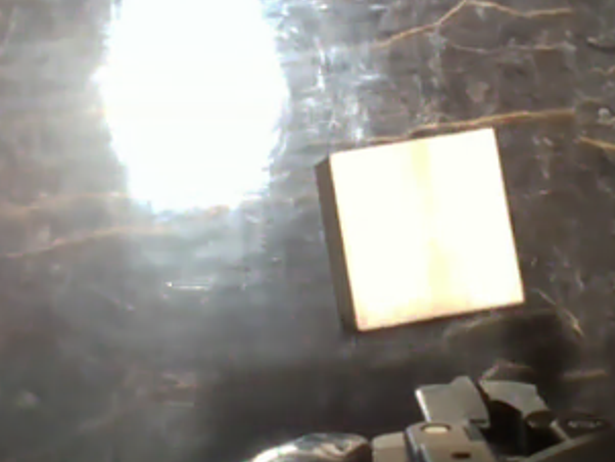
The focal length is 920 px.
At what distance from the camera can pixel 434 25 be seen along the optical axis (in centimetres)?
37.2

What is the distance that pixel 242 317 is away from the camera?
1.199 ft

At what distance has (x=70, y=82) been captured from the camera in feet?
1.179

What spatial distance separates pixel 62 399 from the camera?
0.359 metres

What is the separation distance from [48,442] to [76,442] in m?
0.011

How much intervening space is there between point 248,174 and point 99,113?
0.206ft

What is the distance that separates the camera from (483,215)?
1.035 ft

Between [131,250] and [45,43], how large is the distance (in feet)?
0.284

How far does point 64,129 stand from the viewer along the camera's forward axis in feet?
1.179

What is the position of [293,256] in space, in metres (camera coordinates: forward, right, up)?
(0.368, -0.006, -0.010)

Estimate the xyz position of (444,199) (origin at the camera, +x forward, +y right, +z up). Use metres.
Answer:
(0.315, 0.047, 0.011)

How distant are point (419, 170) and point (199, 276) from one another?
4.02 inches

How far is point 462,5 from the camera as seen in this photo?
0.373 m

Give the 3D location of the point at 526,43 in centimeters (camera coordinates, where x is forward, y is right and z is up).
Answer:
(37.5, 8.9, 7.6)

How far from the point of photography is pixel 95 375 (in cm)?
36.0

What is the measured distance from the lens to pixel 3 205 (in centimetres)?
35.7

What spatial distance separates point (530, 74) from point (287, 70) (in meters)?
0.100

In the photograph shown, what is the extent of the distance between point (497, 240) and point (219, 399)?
12.7cm
